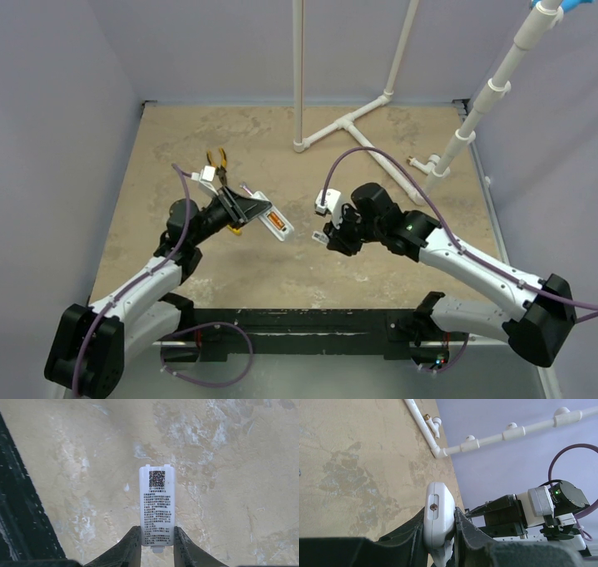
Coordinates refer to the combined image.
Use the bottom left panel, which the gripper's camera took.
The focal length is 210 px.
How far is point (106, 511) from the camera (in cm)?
26.4
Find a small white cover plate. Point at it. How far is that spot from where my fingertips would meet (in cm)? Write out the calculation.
Where the fingertips would meet: at (158, 531), depth: about 14.8 cm
Small white cover plate: at (157, 503), depth: about 14.1 cm
Ahead = object depth - fingertip depth = 14.1 - 14.8 = -0.7 cm
Right of the fingertips: about -0.1 cm
Down from the fingertips: about -2.0 cm
Straight-line distance = sqrt(ahead^2 + right^2 + down^2) = sqrt((-0.7)^2 + (-0.1)^2 + (-2.0)^2) = 2.1 cm
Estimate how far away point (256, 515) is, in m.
0.26
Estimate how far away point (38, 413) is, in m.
0.26
